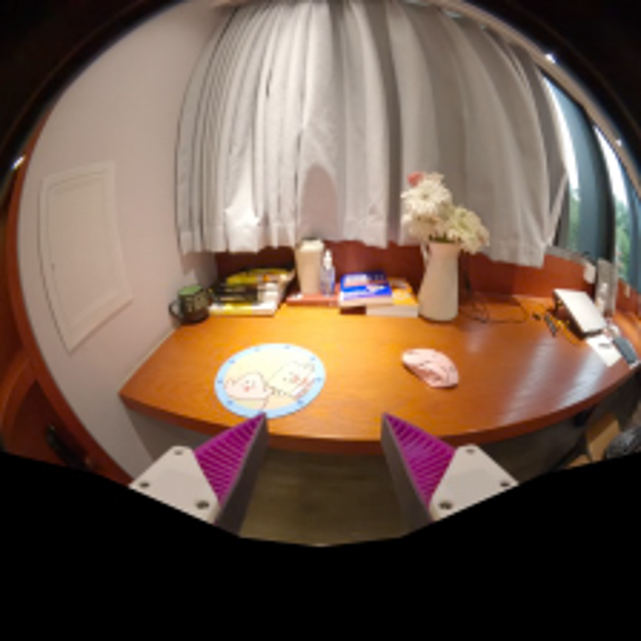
Where along the depth axis is the curved wooden desk at (359, 402), counting from the camera, in centimetres? Answer: 41
What distance separates the white jug at (310, 270) from the surface at (496, 319), in centimetres? Answer: 60
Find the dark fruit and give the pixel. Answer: Not found.
Checking: how far is the surface at (396, 216) from my camera right now, in centimetres? Answer: 66
